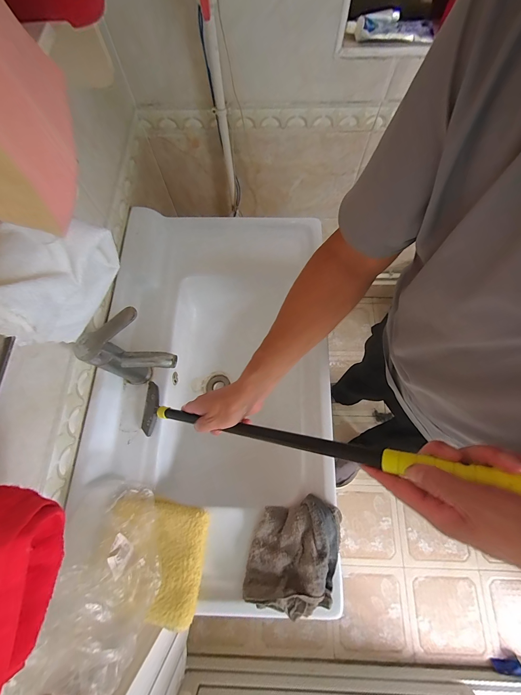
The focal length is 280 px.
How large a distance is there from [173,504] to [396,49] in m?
1.000

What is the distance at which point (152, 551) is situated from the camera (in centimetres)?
43.0

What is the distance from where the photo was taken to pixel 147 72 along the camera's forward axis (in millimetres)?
619

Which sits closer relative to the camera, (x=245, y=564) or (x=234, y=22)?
(x=245, y=564)

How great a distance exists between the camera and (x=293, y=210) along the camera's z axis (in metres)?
0.980

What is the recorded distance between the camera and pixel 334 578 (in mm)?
455

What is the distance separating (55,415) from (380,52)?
0.941 m

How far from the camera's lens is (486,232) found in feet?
0.654

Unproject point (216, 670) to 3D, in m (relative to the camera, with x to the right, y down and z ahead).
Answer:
(-0.158, 1.151, 1.008)

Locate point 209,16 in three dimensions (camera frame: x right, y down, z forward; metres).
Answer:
(-0.090, -0.585, 0.500)

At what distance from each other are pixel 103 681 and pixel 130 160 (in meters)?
0.921

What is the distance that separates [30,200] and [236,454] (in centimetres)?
53.9

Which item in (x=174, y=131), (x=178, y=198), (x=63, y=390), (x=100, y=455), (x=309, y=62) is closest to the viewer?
(x=63, y=390)

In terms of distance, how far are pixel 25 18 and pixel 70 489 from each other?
595 mm

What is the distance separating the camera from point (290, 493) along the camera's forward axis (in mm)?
526

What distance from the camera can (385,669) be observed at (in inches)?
40.92

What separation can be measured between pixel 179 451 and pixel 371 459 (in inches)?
16.55

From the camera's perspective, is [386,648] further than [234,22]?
Yes

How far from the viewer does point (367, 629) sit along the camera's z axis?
110.8cm

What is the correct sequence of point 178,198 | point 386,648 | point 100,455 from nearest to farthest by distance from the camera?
point 100,455, point 178,198, point 386,648

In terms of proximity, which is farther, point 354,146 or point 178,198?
point 178,198

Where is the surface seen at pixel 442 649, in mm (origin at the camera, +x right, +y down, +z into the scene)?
(686, 1136, 1065)

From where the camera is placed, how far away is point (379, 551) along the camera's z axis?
1184 millimetres
